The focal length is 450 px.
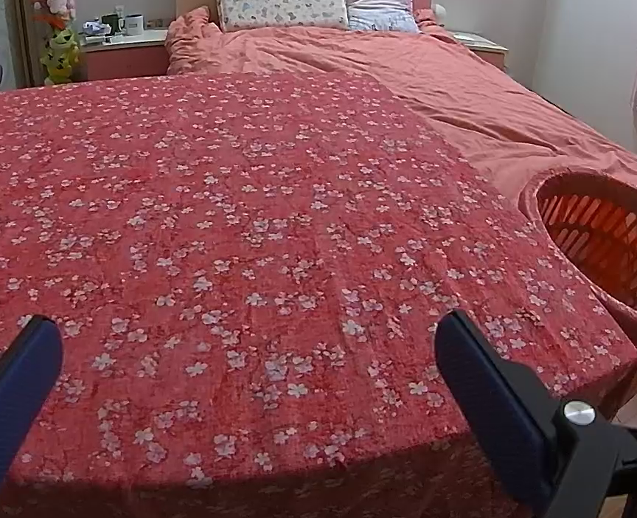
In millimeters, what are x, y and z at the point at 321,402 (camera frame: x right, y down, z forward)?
(3, 73, 225)

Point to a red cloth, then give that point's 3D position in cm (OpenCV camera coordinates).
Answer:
(144,231), at (-12.6, -1.9, 31.4)

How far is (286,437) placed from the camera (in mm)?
207

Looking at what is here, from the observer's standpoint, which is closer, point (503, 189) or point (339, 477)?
point (339, 477)

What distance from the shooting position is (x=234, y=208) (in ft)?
1.15

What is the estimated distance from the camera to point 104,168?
0.38m

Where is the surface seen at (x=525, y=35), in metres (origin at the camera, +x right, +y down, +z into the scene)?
(1.536, -1.502, 2.718)

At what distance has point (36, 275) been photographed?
26.0cm

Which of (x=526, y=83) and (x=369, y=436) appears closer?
(x=369, y=436)

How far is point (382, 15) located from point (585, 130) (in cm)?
126.7

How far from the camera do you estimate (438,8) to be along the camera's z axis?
2347mm

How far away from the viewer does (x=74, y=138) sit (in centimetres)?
41.9

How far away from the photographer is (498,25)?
2.62 m

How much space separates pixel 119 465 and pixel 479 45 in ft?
8.88

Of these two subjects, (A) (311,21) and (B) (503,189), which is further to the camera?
(A) (311,21)

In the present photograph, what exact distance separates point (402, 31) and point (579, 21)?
1427mm

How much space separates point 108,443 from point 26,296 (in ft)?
0.40

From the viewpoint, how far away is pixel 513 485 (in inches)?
3.05
